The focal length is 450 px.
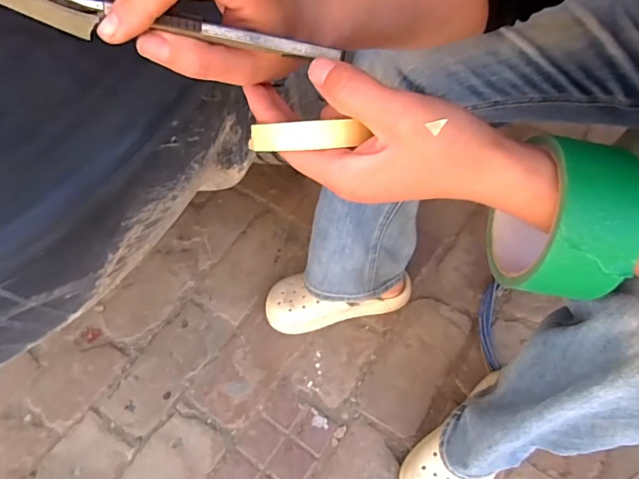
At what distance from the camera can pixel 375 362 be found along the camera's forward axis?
2.471ft

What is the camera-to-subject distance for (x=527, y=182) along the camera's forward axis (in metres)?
0.22

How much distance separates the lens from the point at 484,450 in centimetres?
49.2

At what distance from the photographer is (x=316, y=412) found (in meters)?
0.72

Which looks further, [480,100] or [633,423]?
[480,100]

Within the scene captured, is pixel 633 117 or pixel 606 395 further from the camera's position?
pixel 633 117

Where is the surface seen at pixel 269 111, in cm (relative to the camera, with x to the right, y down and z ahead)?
(-2.8, -7.3, 25.8)

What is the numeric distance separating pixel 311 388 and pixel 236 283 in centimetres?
23.7

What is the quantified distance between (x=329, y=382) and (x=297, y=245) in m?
0.27

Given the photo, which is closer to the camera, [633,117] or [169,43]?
[169,43]

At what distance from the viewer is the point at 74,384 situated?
772mm

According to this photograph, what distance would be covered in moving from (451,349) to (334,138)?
1.979 ft

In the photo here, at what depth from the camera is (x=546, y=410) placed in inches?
15.12

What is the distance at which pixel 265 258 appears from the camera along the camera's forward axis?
2.806 feet

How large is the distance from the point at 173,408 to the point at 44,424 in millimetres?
206

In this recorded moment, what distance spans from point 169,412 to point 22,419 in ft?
0.79

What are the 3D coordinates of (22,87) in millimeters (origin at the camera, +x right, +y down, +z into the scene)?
(-149, -77, 234)

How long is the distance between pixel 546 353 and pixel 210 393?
0.53 meters

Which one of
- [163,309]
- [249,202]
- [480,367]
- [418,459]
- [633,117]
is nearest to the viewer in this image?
[633,117]

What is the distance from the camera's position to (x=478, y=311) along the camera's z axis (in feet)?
2.54

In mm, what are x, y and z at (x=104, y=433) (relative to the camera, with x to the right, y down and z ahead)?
(-337, 305, 723)

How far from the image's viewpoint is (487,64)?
0.43 m

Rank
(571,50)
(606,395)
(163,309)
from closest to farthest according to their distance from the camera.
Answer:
(606,395)
(571,50)
(163,309)
